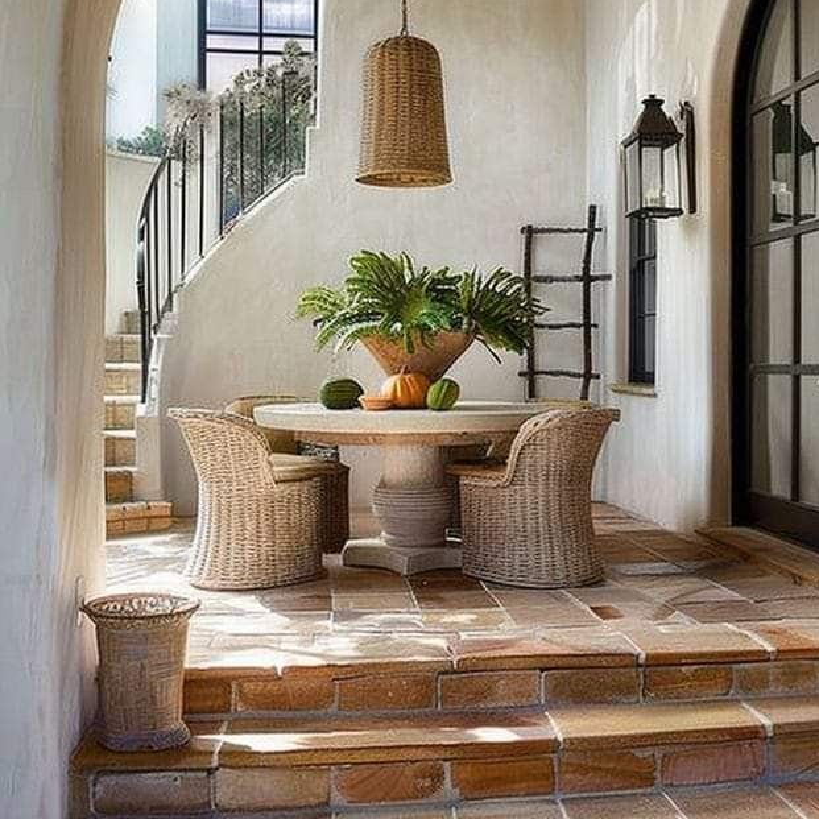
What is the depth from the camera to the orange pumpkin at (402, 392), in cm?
442.2
